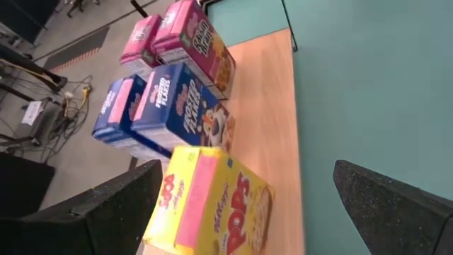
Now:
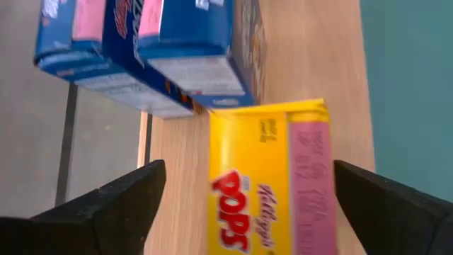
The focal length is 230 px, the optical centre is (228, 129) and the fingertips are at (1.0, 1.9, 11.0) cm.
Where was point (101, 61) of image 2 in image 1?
[118, 132]
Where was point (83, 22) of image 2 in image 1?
[113, 115]
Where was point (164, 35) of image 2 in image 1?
[142, 119]
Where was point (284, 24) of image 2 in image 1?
[247, 107]
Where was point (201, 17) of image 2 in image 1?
[157, 111]
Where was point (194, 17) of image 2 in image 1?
[154, 111]
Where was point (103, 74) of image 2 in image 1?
[120, 138]
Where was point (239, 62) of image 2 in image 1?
[182, 131]
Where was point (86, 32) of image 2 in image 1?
[113, 119]
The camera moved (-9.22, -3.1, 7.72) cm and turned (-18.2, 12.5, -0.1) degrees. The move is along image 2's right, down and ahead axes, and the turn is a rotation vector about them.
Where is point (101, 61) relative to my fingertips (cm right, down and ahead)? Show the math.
Match in image 1: (118, 132)
Lens distortion: small
Corrected for the turn = (118, 132) rotated by (18.2, -12.5, 0.1) degrees = (39, 51)
Disparity in x = 39 − 101 = -62 px
Pixels from centre = 39 − 228 = -189 px
Depth = (focal length × move right − pixels from centre × move ahead) ÷ disparity = (230 × (-9.22) − (-189) × 7.72) ÷ (-62) = (-2120.6 − (-1459.08)) ÷ (-62) = -661.52 ÷ (-62) = 10.7 cm
Right of the camera = (x − centre x) × depth ÷ focal length = (101 − 228) × 10.7 ÷ 230 = -5.9 cm
Down from the camera = (y − centre y) × depth ÷ focal length = (61 − 129) × 10.7 ÷ 230 = -3.2 cm
Offset = (right, down, depth) − fingertips = (-5.9, -3.2, 10.7) − (1.0, 1.9, 11.0) = (-6.9, -5.1, -0.3) cm
Between the fingers? no
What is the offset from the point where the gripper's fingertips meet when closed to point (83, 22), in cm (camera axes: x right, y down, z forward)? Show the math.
Match in image 1: (113, 115)
Lens distortion: small
Corrected for the turn = (113, 115) rotated by (18.2, -12.5, 0.1) degrees = (27, 28)
Disparity in x = 27 − 83 = -56 px
Pixels from centre = 27 − 228 = -201 px
Depth = (focal length × move right − pixels from centre × move ahead) ÷ disparity = (230 × (-9.22) − (-201) × 7.72) ÷ (-56) = (-2120.6 − (-1551.72)) ÷ (-56) = -568.88 ÷ (-56) = 10.2 cm
Right of the camera = (x − centre x) × depth ÷ focal length = (83 − 228) × 10.2 ÷ 230 = -6.4 cm
Down from the camera = (y − centre y) × depth ÷ focal length = (22 − 129) × 10.2 ÷ 230 = -4.7 cm
Offset = (right, down, depth) − fingertips = (-6.4, -4.7, 10.2) − (1.0, 1.9, 11.0) = (-7.4, -6.6, -0.8) cm
Between the fingers? no
